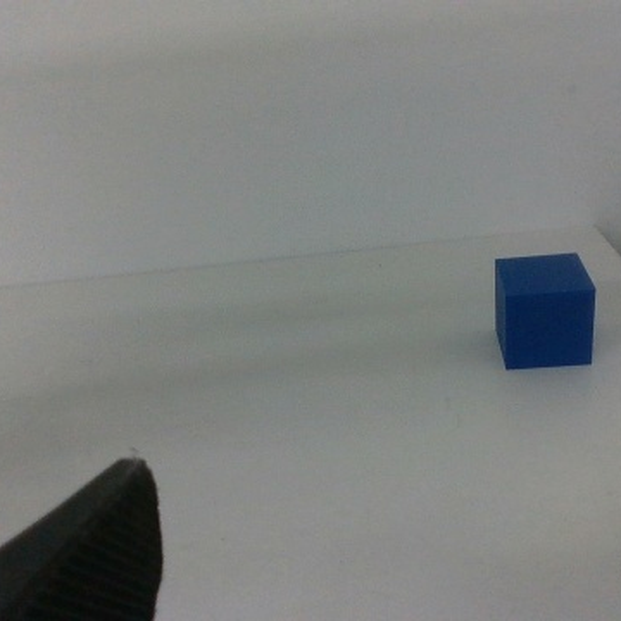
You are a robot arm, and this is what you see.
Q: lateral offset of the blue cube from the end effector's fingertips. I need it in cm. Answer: 10.3 cm to the right.
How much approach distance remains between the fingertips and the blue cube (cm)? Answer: 31.8 cm.
